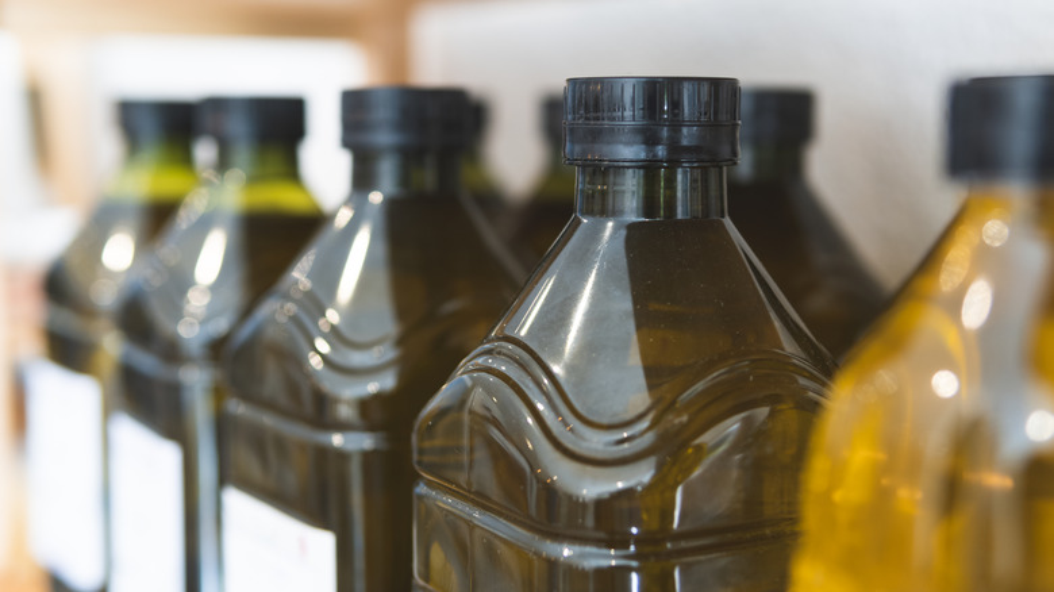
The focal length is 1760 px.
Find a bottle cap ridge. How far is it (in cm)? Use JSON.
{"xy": [651, 122], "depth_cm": 37.8}
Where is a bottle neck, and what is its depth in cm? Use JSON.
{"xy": [651, 192], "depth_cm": 39.0}
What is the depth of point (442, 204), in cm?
49.5
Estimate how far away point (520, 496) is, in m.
0.385
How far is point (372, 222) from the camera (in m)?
0.487
